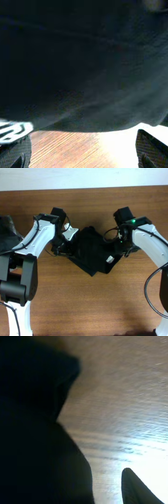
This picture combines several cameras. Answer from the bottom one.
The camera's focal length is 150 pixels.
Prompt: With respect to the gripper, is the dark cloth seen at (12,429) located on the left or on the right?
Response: I'd say left.

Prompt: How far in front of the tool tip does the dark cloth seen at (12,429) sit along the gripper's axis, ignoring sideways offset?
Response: 2.8 cm along the approach axis.

